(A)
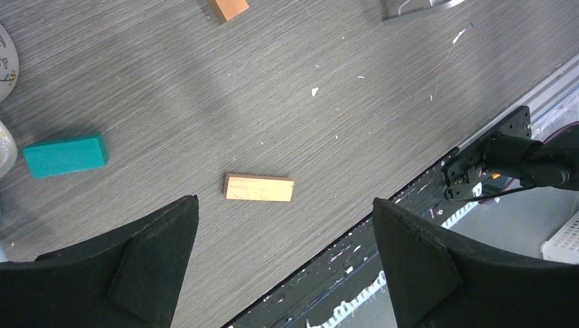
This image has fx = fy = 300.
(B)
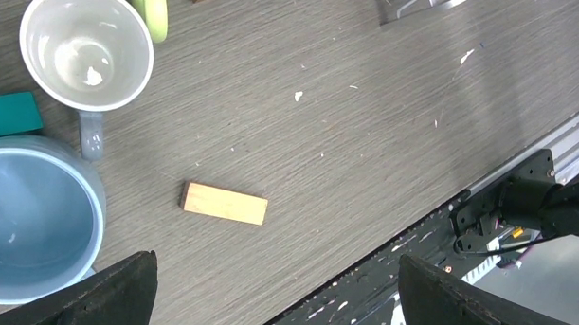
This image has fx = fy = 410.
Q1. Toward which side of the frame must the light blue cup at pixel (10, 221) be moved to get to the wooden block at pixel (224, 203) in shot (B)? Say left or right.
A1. right

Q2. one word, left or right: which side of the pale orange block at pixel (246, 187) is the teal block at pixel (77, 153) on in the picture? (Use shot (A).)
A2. left

